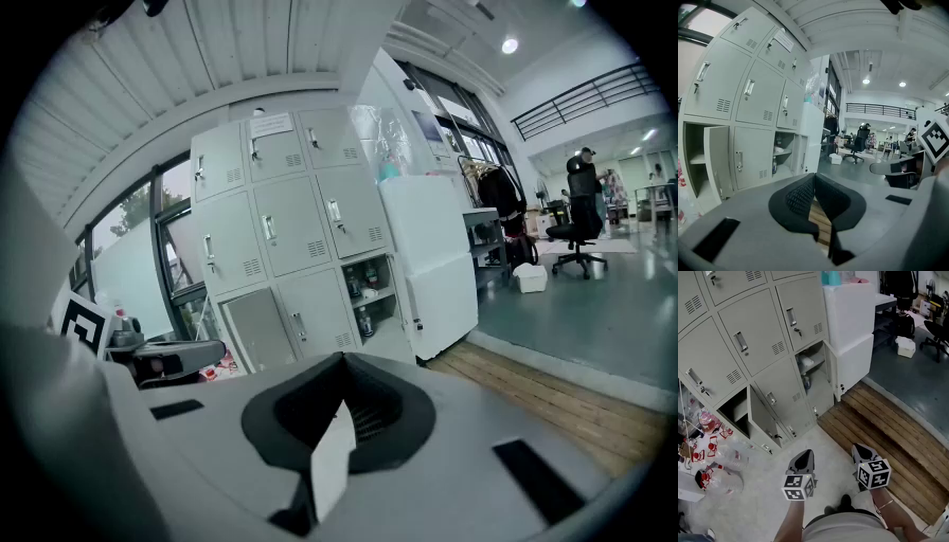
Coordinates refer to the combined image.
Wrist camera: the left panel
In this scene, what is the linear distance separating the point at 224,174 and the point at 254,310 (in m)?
0.667

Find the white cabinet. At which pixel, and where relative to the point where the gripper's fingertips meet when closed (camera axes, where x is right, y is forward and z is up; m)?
(430, 265), offset (0.488, 0.693, 0.103)

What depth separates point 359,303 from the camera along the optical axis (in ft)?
2.725

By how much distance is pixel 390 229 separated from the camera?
804mm

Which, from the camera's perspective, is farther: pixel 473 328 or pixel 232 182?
pixel 473 328

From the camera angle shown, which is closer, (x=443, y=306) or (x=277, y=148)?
(x=277, y=148)

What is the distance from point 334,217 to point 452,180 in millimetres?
1758

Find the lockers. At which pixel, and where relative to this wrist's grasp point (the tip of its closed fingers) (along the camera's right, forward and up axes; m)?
[285, 233], offset (-0.246, 0.569, 0.236)

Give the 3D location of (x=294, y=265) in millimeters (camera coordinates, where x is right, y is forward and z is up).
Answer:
(-210, 691, 41)

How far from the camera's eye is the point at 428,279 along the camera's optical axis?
2.564 ft

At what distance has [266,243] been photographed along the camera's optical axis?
25.85 inches

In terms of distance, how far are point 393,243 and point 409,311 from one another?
38.1 cm

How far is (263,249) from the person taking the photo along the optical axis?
2.147ft

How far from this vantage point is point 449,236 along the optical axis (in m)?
0.832

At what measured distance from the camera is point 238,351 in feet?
2.114

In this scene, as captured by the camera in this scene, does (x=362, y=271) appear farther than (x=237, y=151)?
Yes

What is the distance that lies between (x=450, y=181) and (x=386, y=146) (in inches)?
18.83

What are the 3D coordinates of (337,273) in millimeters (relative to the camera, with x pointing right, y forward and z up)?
(-17, 739, 3)

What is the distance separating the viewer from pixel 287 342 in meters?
0.684
